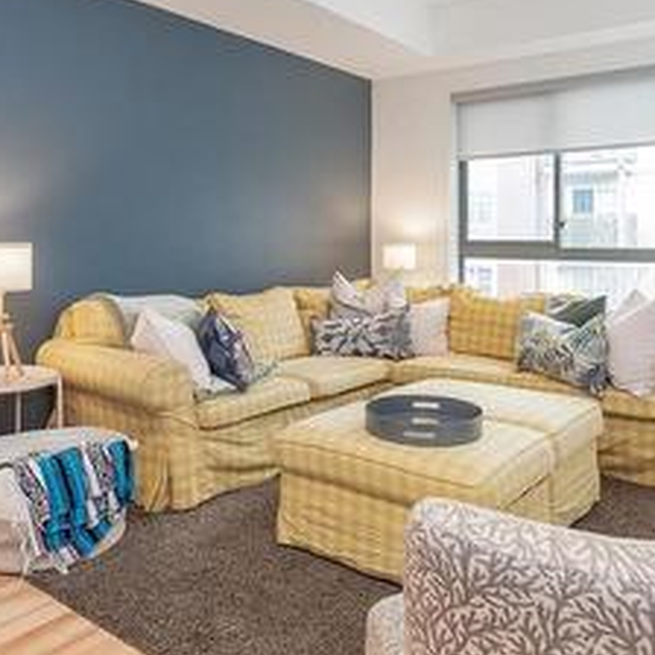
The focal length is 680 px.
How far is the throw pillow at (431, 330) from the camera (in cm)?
407.8
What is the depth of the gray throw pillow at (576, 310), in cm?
360.7
